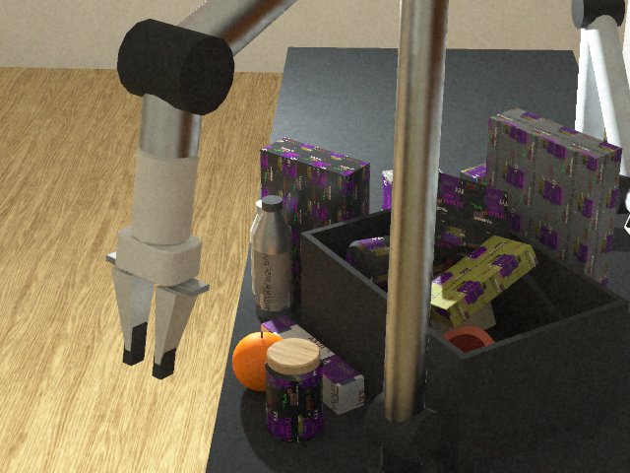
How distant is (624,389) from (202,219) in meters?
2.63

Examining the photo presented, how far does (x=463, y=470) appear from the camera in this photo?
1.65 meters

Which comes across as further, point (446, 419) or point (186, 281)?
point (446, 419)

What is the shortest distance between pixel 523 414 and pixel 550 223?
32.6 centimetres

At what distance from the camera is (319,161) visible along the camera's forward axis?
1984 millimetres

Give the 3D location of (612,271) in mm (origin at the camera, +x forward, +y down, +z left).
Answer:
(2112, 55, -471)

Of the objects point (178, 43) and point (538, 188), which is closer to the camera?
point (178, 43)

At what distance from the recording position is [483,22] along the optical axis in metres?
5.34

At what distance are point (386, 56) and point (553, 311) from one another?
1299 mm

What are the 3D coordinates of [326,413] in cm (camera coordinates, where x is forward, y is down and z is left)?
(177.1, 23.4, -1.5)

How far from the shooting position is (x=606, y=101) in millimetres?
2042

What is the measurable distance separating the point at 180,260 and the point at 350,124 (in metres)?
1.56

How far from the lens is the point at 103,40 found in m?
5.50

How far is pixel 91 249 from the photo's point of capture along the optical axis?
412.9cm

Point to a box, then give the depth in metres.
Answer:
[478, 279], 1.736 metres

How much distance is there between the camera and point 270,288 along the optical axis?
1.96m

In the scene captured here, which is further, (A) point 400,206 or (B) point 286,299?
(B) point 286,299

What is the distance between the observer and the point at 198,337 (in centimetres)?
366.9
